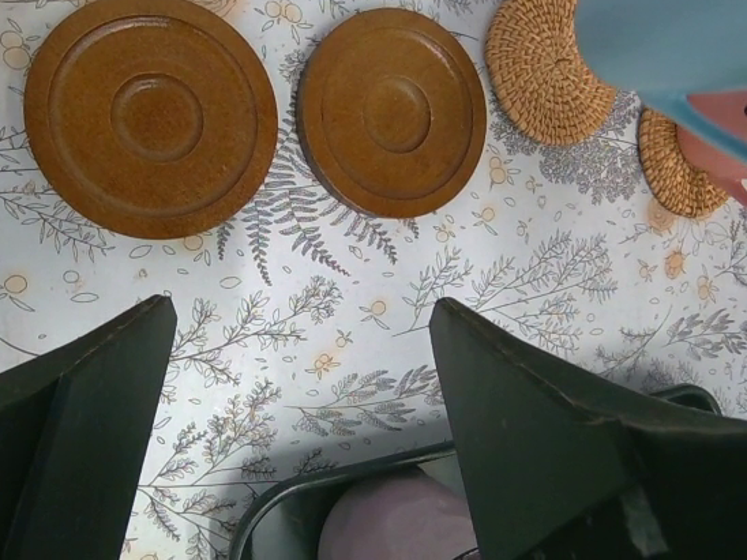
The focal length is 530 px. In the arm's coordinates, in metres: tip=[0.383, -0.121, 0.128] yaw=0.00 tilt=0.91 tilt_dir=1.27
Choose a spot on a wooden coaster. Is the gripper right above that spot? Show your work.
Wooden coaster: at (151, 111)
Where the gripper would land: (218, 273)
Offset right in the picture: about -0.032 m
Offset up in the picture: about 0.075 m
Picture right, in the arm's axes = (cos(yaw), sin(yaw)) = (cos(0.00), sin(0.00)) = (1.000, 0.000)
Picture up, in the arm's axes = (-sin(yaw), cos(yaw)) = (0.000, 1.000)
Move = offset right * picture right + offset up * picture up = -0.032 * (1.000, 0.000) + 0.075 * (0.000, 1.000) = (-0.032, 0.075) m
Goal = tip + move = (0.383, -0.121) + (-0.032, 0.075) = (0.351, -0.046) m
Length of the move = sqrt((-0.032)^2 + 0.075^2) = 0.082 m
Lined up (within 0.02 m)? 0.082 >= 0.02, so no
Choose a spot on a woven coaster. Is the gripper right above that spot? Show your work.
Woven coaster: at (545, 86)
Where the gripper would land: (218, 273)
Offset right in the picture: about 0.194 m
Offset up in the picture: about 0.108 m
Picture right, in the arm's axes = (cos(yaw), sin(yaw)) = (cos(0.00), sin(0.00)) = (1.000, 0.000)
Picture up, in the arm's axes = (-sin(yaw), cos(yaw)) = (0.000, 1.000)
Move = offset right * picture right + offset up * picture up = 0.194 * (1.000, 0.000) + 0.108 * (0.000, 1.000) = (0.194, 0.108) m
Goal = tip + move = (0.383, -0.121) + (0.194, 0.108) = (0.577, -0.013) m
Length of the move = sqrt(0.194^2 + 0.108^2) = 0.222 m
Lined up (within 0.02 m)? 0.222 >= 0.02, so no
